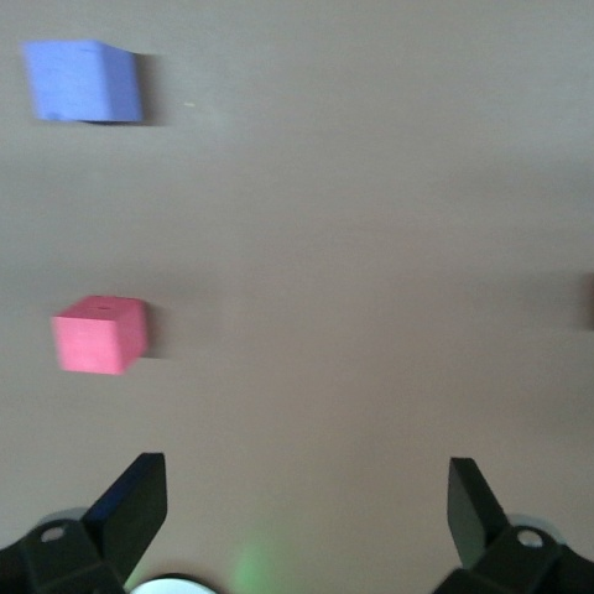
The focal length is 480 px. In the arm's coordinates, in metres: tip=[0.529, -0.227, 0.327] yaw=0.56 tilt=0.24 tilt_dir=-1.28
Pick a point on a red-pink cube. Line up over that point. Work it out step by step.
Red-pink cube: pixel (99, 334)
Spot straight below the gripper: (347, 261)
Error right in the picture: about -0.238 m
Error up in the picture: about -0.059 m
Picture right, in the arm's axes = (cos(yaw), sin(yaw)) = (cos(0.56), sin(0.56)) = (0.847, 0.531)
Picture up, in the arm's axes = (-sin(yaw), cos(yaw)) = (-0.531, 0.847)
Move = error right * picture right + error up * picture up = -0.238 * (0.847, 0.531) + (-0.059) * (-0.531, 0.847) = (-0.170, -0.176) m
Goal = tip + move = (0.529, -0.227) + (-0.170, -0.176) = (0.359, -0.403) m
Length of the move = sqrt((-0.170)^2 + (-0.176)^2) = 0.245 m
Already lined up (within 0.02 m)? 0.245 >= 0.02, so no
